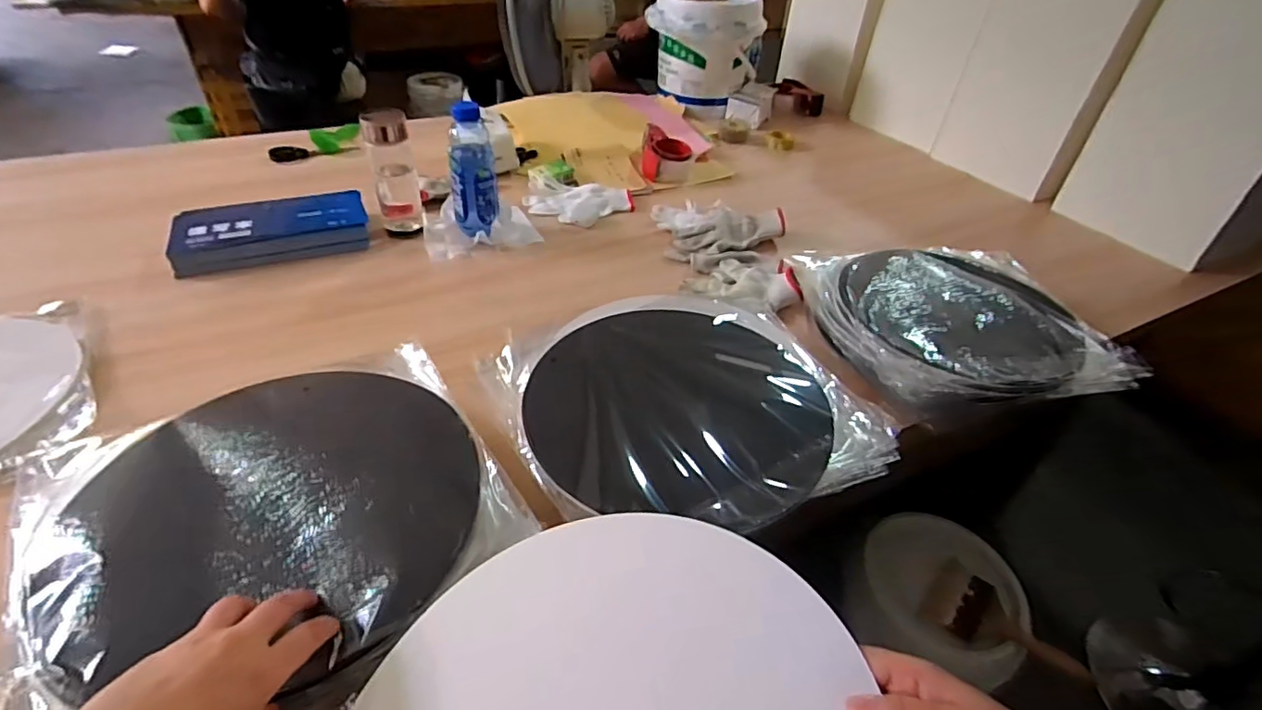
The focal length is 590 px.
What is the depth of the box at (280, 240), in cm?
90.7
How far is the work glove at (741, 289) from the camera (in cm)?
89.7
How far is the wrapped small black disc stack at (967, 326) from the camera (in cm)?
81.8
